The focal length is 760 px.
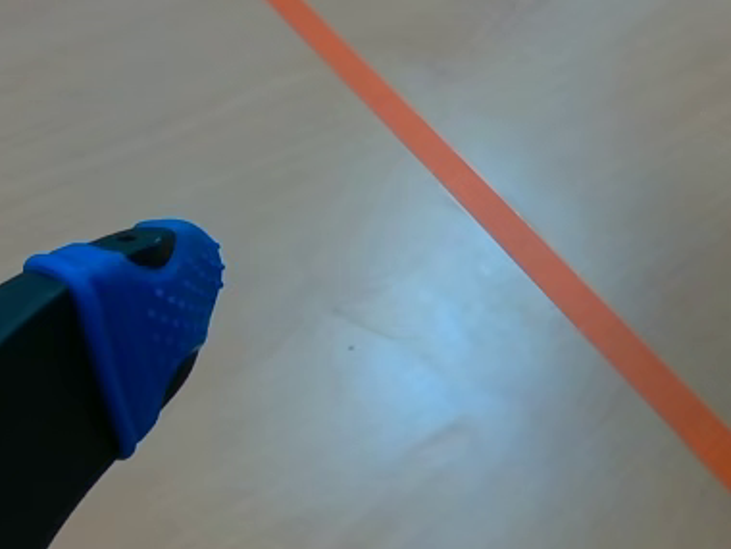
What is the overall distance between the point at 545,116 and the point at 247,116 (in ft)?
0.548

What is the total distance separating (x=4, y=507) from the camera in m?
0.082

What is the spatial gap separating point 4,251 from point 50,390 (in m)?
0.330

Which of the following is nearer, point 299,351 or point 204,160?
point 299,351

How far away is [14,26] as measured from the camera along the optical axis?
48.5 cm

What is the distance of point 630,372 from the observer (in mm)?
325

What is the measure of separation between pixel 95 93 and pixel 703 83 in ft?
1.170

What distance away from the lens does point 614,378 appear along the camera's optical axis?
0.324m

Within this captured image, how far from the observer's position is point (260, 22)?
1.557 ft

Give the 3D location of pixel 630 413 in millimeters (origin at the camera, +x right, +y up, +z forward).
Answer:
(112, -59, 315)

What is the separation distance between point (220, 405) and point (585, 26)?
321 millimetres

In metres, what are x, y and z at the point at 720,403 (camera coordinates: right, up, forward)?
(0.153, -0.056, 0.314)

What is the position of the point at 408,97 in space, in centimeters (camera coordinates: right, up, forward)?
(2.5, 10.2, 43.2)

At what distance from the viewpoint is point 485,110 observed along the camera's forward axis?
42.1 centimetres

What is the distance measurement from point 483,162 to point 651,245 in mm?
98

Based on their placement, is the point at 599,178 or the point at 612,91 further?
the point at 612,91

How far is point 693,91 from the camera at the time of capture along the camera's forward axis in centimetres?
42.3

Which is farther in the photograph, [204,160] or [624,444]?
[204,160]

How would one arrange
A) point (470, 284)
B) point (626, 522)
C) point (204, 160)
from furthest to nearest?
point (204, 160), point (470, 284), point (626, 522)

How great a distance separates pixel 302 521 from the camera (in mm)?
303

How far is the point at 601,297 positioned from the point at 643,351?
1.29 inches

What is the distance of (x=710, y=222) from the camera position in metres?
0.365

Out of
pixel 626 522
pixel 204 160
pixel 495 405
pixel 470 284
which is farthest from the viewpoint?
pixel 204 160
